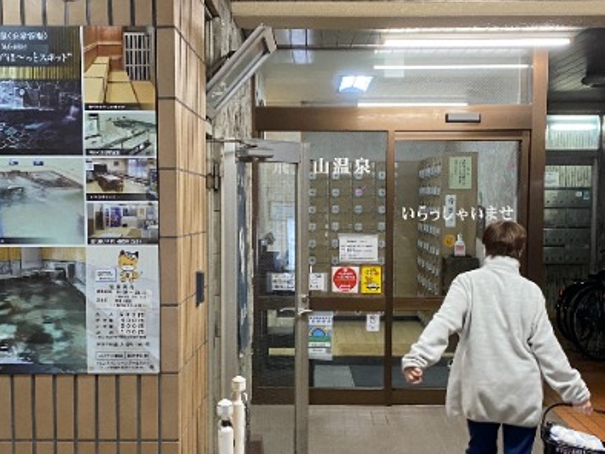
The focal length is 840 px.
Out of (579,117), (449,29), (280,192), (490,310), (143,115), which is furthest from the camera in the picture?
(579,117)

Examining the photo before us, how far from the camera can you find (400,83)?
296 inches

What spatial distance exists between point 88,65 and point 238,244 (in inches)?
75.9

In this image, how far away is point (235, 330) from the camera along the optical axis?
4850 millimetres

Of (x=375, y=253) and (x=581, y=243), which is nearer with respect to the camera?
(x=375, y=253)

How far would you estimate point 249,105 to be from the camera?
677 centimetres

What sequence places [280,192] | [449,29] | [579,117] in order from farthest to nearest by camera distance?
[579,117] → [449,29] → [280,192]

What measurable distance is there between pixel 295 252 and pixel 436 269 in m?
2.33

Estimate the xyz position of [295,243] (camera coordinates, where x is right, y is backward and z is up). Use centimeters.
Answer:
(-5, -543, -11)

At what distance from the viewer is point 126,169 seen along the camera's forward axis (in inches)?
128

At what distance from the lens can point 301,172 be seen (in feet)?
17.6

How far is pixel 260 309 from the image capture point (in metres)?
5.43

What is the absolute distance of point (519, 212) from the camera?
24.2ft

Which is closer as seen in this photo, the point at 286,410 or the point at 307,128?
the point at 286,410

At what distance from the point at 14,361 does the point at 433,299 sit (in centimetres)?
466

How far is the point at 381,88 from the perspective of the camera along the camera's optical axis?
7.54m

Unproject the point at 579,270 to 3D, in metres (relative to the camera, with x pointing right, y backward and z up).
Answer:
(4.24, -12.96, -0.68)

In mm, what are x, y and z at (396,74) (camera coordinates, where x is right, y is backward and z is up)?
(826, -7516, 1331)

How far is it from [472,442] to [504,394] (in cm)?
41

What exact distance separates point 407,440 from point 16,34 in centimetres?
435

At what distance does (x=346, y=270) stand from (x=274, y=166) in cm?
214

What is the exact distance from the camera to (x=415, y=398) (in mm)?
7470

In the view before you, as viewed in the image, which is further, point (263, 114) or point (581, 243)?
point (581, 243)
